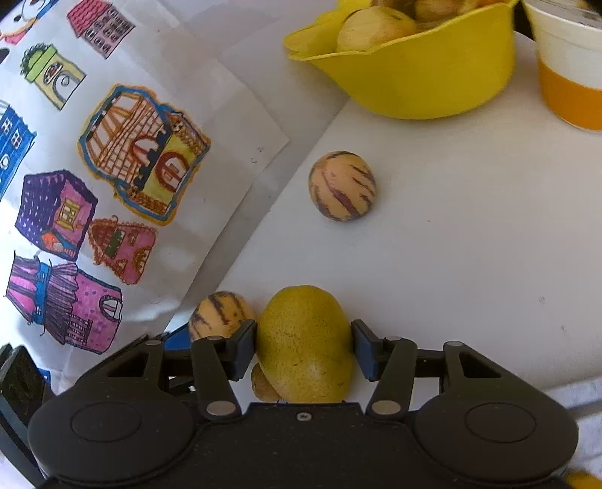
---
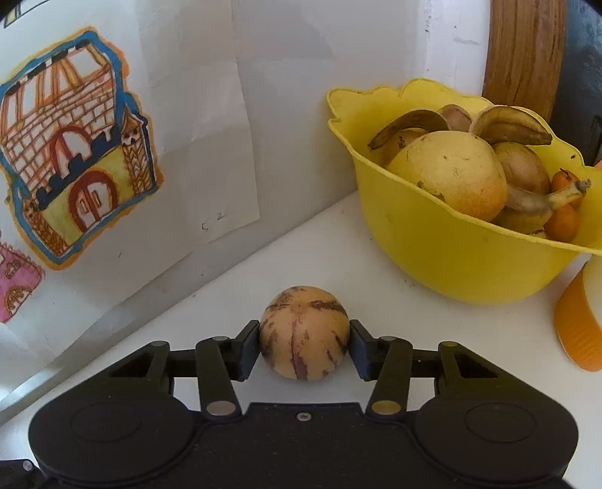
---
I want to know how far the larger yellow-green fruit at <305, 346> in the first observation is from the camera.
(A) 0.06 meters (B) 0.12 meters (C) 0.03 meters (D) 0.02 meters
B
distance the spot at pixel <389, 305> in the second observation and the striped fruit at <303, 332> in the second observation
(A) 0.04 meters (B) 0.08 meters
B
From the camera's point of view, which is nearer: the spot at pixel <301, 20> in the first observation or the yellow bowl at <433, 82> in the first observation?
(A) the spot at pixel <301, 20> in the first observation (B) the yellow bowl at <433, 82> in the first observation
B
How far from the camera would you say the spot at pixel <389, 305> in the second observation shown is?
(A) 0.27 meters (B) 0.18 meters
B
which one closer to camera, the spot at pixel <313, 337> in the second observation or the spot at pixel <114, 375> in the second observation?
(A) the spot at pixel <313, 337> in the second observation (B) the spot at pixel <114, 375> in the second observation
B
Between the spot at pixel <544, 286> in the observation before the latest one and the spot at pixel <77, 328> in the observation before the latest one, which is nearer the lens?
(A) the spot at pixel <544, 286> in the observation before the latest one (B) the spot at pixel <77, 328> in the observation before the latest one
A
